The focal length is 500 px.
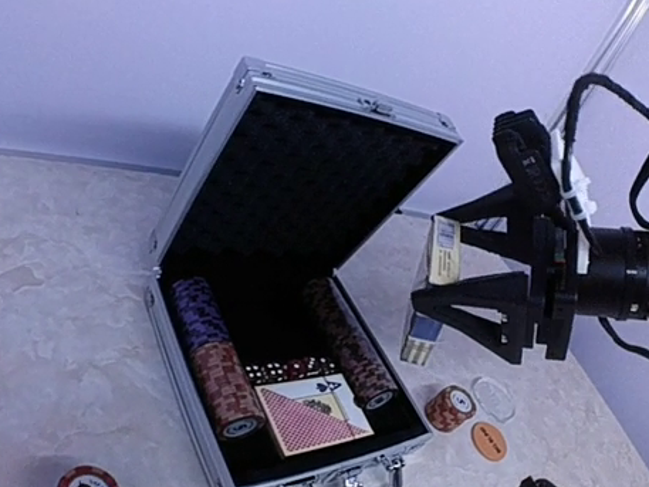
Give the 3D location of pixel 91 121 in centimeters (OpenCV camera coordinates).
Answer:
(-27.4, -14.8, 54.0)

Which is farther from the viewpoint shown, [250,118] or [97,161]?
[97,161]

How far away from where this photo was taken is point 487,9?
0.646m

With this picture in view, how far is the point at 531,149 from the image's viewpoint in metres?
0.241

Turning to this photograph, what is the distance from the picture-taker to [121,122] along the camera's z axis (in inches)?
21.97

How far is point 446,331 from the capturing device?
2.034 ft

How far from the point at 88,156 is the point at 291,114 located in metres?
0.368

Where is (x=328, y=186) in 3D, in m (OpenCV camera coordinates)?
(0.004, -0.047, 0.410)

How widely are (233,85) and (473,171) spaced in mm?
652

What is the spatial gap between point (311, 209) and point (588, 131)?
0.670 metres

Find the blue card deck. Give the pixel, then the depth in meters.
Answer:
(422, 341), 0.334 meters

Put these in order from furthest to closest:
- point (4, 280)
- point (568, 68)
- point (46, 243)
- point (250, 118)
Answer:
1. point (568, 68)
2. point (46, 243)
3. point (4, 280)
4. point (250, 118)

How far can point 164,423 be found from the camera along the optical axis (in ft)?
1.136

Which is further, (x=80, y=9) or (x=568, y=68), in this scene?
(x=568, y=68)

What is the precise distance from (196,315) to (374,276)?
299 millimetres

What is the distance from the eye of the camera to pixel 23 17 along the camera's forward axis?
1.382 ft

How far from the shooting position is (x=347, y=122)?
13.64 inches

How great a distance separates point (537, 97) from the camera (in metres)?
0.809
